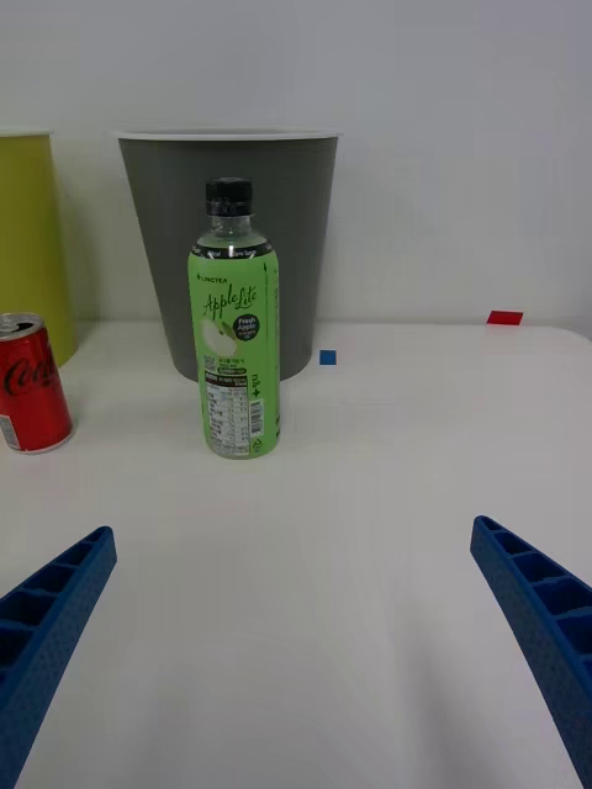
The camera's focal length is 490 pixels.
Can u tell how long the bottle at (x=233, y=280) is ~20.6 centimetres.
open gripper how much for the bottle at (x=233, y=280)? ~6.0 centimetres.
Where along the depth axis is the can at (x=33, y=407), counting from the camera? ~37.5 centimetres.
